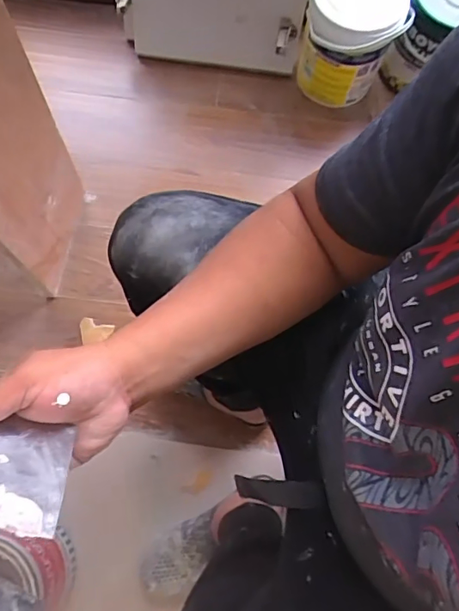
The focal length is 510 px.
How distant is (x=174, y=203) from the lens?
1.618ft

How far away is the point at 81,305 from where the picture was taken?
927mm

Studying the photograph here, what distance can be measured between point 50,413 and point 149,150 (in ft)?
2.50

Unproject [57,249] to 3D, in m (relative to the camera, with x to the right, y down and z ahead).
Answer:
(-0.309, -0.100, 0.893)

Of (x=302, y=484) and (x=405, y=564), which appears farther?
(x=302, y=484)

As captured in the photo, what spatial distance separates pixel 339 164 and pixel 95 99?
818mm

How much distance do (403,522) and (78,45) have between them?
3.562 ft

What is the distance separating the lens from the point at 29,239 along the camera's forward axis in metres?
0.76

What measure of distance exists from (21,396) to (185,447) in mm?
565

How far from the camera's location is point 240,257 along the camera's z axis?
0.43m

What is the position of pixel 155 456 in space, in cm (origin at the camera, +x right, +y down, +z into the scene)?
(-12.7, 25.7, 86.3)

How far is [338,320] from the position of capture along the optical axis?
50.4cm

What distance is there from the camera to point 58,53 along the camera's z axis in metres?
1.06

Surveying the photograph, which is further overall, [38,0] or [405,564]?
[38,0]

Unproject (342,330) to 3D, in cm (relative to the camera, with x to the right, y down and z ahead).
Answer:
(11.2, 2.4, 50.4)

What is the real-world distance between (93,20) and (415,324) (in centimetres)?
104.4

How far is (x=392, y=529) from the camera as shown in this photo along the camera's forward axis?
0.35m

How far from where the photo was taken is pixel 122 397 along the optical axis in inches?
14.96

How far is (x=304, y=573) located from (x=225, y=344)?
0.23m

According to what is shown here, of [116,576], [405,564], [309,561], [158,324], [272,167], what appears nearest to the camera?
[405,564]

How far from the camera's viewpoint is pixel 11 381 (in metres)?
0.34

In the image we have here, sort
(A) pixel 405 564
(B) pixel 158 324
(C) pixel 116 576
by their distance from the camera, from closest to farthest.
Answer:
1. (A) pixel 405 564
2. (B) pixel 158 324
3. (C) pixel 116 576

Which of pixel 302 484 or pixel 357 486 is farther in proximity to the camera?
pixel 302 484
